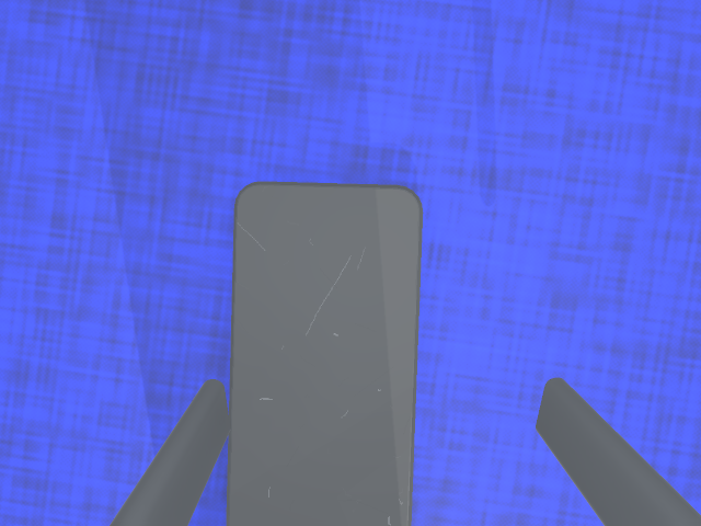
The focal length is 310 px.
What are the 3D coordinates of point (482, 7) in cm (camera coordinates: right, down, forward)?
(5.0, -9.6, 11.6)

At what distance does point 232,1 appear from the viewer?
11.8 cm

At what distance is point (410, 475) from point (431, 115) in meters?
0.133

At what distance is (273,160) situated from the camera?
0.119m

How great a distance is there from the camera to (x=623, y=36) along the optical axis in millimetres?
115

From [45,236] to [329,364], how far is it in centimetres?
12.3

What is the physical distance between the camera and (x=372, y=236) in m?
0.110

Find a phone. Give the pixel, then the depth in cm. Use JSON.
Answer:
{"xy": [323, 354], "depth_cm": 11.2}

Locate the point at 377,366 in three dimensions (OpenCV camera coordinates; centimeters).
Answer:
(1.0, 3.7, 11.1)

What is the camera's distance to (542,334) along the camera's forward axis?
4.64 inches

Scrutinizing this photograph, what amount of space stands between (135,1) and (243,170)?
7.7 cm

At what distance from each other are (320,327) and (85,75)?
134mm

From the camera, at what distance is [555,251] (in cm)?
11.7

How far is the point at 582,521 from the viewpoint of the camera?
0.119 metres

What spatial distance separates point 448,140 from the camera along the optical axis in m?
0.117
